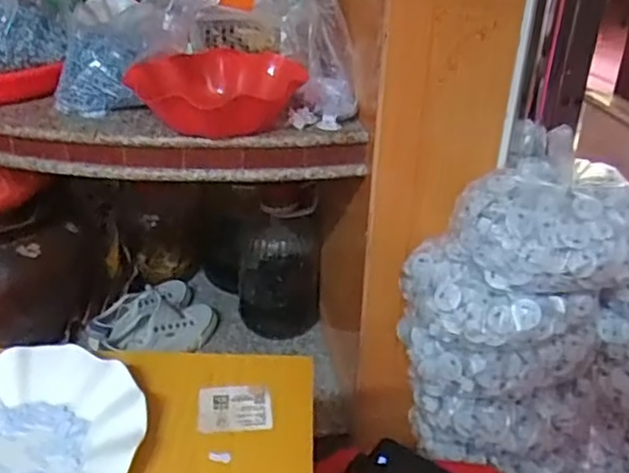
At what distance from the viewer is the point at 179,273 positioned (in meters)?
1.43

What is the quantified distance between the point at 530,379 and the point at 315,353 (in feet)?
1.86

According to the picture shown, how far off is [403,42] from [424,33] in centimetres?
2.7

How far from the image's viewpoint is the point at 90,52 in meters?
0.85

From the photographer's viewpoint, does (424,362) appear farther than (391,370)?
No

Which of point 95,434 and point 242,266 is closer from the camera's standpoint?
point 95,434

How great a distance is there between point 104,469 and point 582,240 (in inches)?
20.71

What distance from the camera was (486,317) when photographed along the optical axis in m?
0.74

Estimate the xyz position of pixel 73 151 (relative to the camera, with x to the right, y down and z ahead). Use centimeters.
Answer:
(-31.7, -11.2, 83.4)

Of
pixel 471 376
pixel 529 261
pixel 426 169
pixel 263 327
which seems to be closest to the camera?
pixel 529 261

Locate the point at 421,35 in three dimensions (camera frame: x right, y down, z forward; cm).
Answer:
(12.8, -24.2, 75.2)

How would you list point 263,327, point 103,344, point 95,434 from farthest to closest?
point 263,327 → point 103,344 → point 95,434

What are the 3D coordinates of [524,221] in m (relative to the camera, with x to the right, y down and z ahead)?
(0.235, -0.018, 0.715)

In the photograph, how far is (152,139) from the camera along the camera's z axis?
81.2 centimetres

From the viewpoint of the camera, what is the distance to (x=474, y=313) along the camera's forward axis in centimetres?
74.2

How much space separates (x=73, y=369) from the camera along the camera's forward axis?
546 millimetres

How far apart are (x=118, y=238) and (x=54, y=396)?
0.92 m

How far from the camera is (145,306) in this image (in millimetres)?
1248

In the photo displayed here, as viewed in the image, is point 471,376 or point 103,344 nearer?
point 471,376

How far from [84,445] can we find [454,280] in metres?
0.44

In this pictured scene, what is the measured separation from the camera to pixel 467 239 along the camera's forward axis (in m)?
0.76

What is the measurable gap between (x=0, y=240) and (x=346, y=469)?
0.74 metres

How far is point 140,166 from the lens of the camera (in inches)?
32.72
